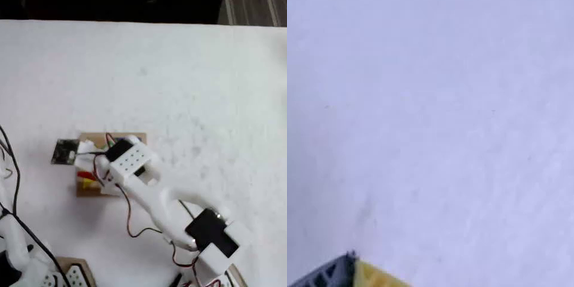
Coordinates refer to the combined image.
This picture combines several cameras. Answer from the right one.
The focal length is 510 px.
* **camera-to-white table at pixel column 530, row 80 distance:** 0.19 meters
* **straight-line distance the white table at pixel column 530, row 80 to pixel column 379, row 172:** 0.06 meters
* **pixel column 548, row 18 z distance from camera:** 0.20 meters
